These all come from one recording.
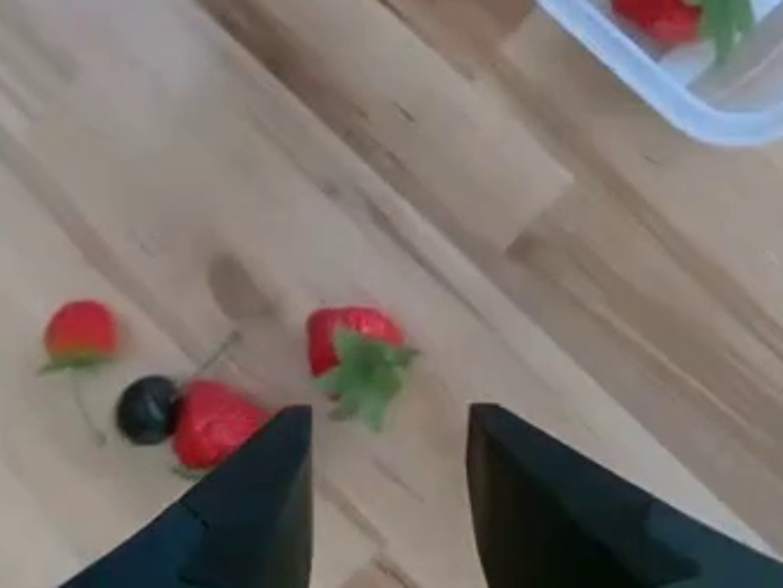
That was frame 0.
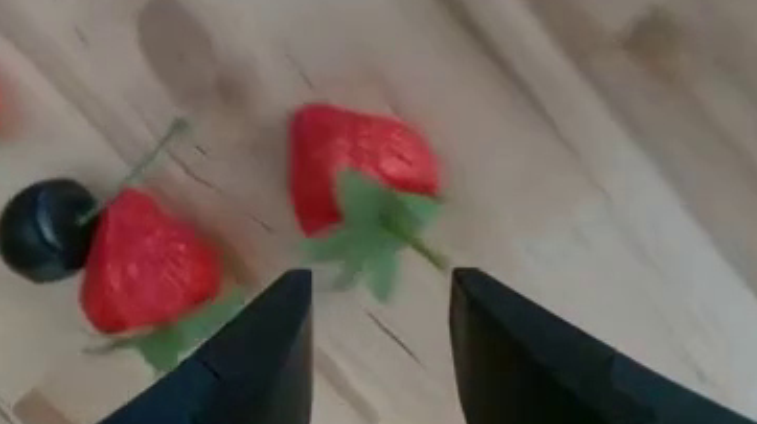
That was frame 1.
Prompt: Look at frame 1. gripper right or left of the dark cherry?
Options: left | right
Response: right

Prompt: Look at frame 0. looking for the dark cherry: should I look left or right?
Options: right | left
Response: left

